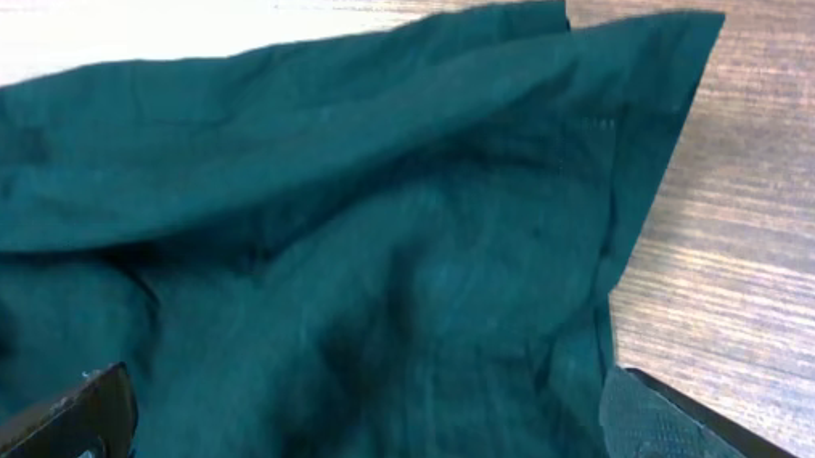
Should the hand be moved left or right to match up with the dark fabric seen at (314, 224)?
It's left for the dark fabric seen at (314, 224).
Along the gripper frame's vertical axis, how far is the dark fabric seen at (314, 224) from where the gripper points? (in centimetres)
It's 4.2 cm down.
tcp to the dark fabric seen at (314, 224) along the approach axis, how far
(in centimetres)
Estimated 14.6 cm.
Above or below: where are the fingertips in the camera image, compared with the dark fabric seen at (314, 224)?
In the camera image, the fingertips are below the dark fabric seen at (314, 224).
